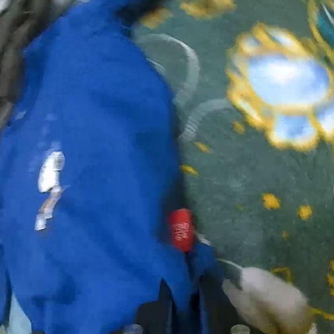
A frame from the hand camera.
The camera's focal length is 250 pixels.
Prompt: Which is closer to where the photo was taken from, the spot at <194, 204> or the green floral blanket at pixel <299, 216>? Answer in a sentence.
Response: Between the spot at <194, 204> and the green floral blanket at pixel <299, 216>, the one more in the foreground is the green floral blanket at pixel <299, 216>.

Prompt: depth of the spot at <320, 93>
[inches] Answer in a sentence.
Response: The spot at <320, 93> appears at a camera distance of 4.8 in.

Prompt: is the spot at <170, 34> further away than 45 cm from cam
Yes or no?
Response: no

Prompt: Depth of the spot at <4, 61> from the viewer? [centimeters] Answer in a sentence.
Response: Relative to the camera, the spot at <4, 61> sits at a depth of 32.4 cm.

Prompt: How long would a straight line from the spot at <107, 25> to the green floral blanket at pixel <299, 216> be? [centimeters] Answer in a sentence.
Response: From the spot at <107, 25> to the green floral blanket at pixel <299, 216> it is 24.0 cm.

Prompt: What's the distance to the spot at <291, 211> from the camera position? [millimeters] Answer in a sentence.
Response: The spot at <291, 211> has a depth from the camera of 125 mm.

